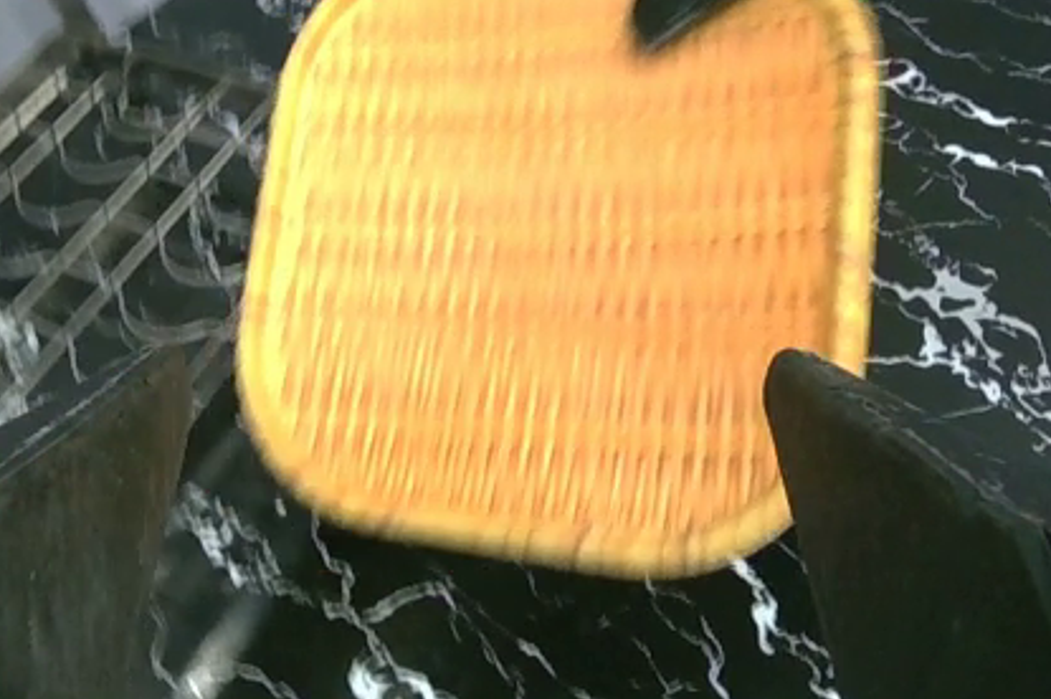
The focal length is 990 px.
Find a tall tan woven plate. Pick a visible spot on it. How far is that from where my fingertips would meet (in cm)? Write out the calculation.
Where the fingertips would meet: at (484, 383), depth ≈ 14.9 cm
Tall tan woven plate: at (540, 246), depth ≈ 32.5 cm
Forward = object depth - fingertip depth = 32.5 - 14.9 = 17.6 cm
Right of the fingertips ≈ 1.6 cm
Down from the fingertips ≈ -2.2 cm
Straight-line distance = sqrt(forward^2 + right^2 + down^2) = sqrt(17.6^2 + 1.6^2 + (-2.2)^2) = 17.8 cm
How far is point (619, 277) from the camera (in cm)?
31.3
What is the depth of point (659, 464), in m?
0.284
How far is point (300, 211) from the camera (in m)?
0.343
